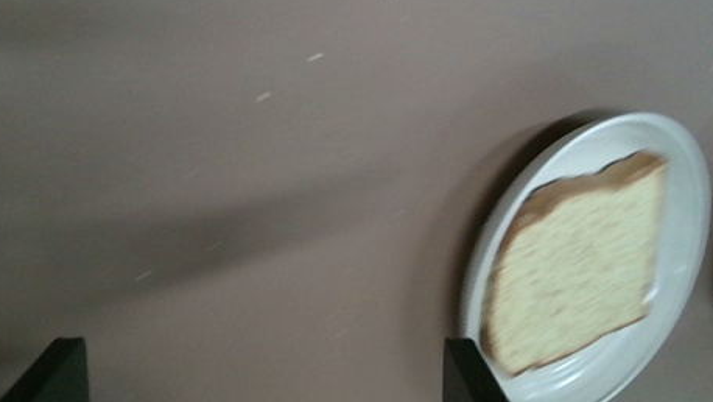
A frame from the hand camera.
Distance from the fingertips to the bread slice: two hundred seventy-three millimetres.
